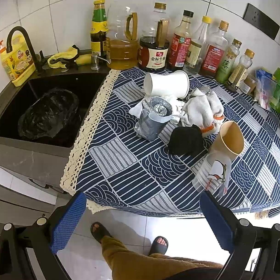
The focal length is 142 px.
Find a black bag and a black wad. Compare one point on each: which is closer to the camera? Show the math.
Black bag: pixel (49, 114), depth ~ 49.3 cm
Black wad: pixel (185, 140), depth ~ 26.7 cm
Comparison: 26.7 < 49.3
Closer: black wad
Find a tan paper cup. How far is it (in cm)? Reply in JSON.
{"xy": [231, 137], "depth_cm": 25.9}
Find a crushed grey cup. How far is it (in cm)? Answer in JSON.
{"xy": [154, 119], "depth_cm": 21.6}
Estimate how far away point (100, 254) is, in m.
0.857
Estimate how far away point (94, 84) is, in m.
0.459
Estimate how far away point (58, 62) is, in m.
0.423
